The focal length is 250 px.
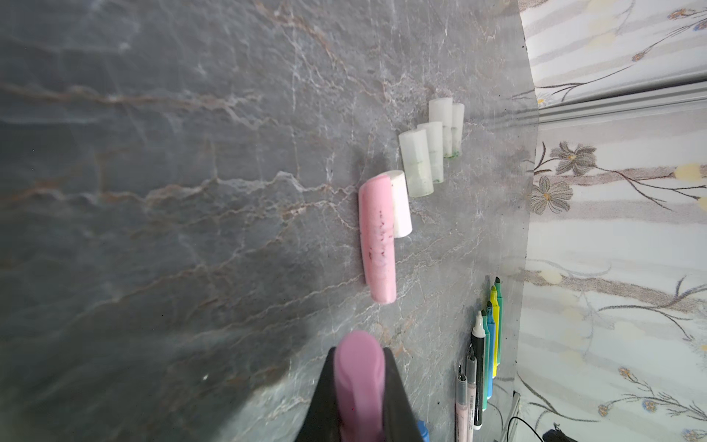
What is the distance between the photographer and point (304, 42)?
0.302 feet

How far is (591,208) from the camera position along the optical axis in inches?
24.64

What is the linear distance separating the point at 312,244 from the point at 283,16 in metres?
0.08

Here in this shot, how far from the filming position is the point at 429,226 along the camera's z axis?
0.18m

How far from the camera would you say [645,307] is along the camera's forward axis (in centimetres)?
55.3

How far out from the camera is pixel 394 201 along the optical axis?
12.3 cm

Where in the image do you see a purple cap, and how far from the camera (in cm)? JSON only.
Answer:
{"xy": [359, 378], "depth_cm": 7.0}

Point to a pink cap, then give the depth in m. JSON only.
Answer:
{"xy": [376, 245], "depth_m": 0.114}

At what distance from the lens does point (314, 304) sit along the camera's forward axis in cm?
10.4

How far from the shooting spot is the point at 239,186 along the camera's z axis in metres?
0.08

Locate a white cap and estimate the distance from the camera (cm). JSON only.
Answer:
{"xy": [400, 206], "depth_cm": 12.6}

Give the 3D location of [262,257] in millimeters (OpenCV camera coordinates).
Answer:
(-34, 13, 85)

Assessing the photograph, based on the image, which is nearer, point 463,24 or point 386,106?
point 386,106

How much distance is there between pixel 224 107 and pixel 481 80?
0.27m

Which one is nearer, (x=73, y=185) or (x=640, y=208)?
(x=73, y=185)

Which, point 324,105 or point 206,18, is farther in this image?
point 324,105

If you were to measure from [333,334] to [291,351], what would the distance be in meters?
0.02

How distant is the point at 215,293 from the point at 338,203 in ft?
0.19

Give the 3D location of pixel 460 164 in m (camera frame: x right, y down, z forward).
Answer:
(0.090, -0.045, 0.224)

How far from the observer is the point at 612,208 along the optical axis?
0.60m

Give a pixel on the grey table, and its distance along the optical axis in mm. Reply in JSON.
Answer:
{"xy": [153, 192], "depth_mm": 62}
